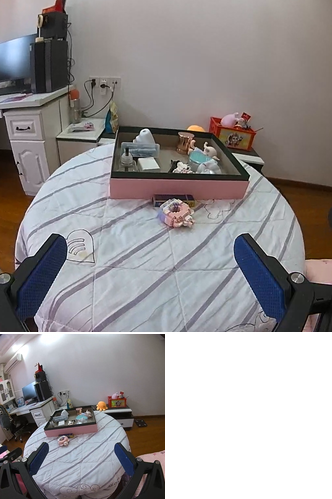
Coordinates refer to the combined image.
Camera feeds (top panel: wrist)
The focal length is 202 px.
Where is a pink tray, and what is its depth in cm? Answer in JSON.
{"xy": [179, 188], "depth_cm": 37.6}
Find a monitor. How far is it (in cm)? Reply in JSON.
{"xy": [11, 60], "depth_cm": 112.3}
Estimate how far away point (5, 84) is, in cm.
132.2
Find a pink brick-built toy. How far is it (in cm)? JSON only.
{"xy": [176, 213], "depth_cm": 32.9}
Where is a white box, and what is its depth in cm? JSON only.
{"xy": [148, 164], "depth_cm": 44.0}
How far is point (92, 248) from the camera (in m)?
0.273
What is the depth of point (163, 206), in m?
0.341
